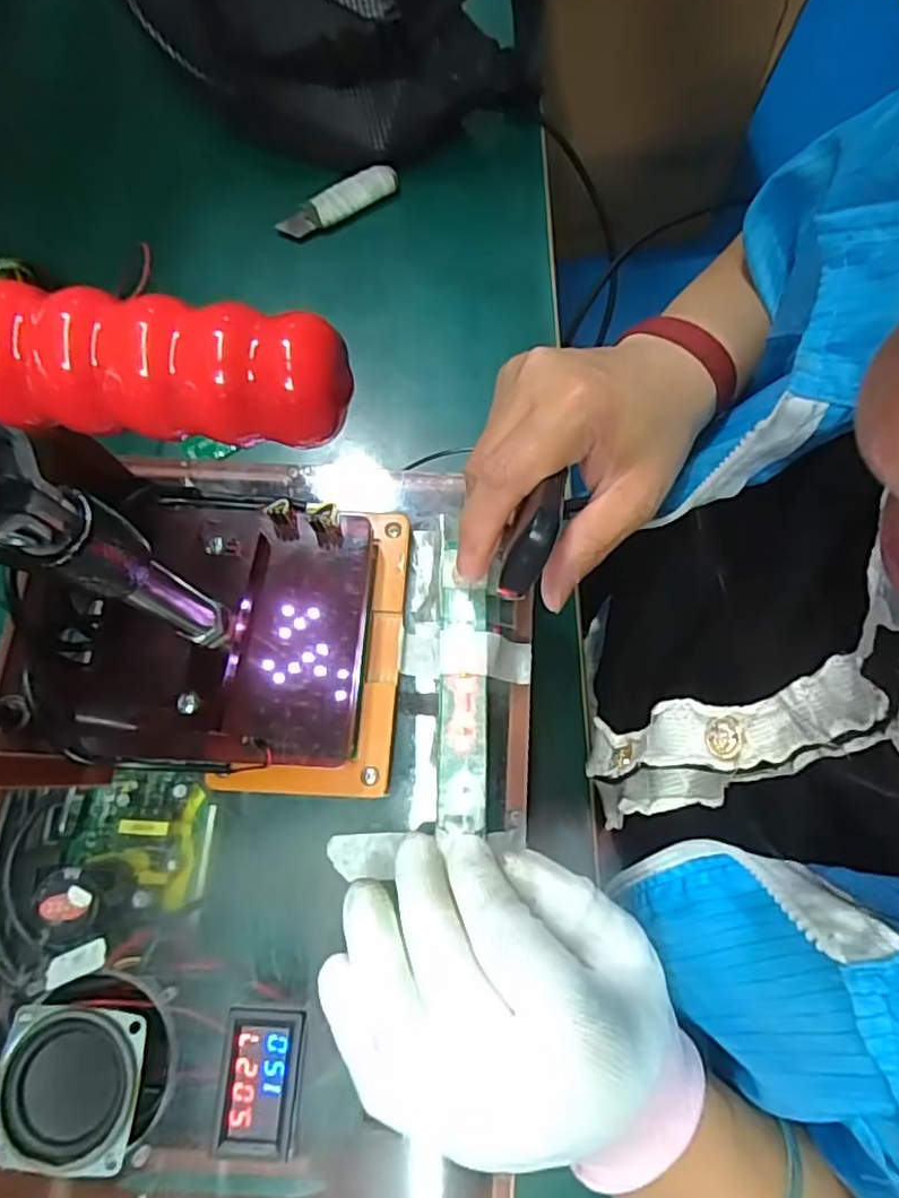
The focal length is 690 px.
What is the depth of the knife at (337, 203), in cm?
47.3
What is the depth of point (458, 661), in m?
0.274
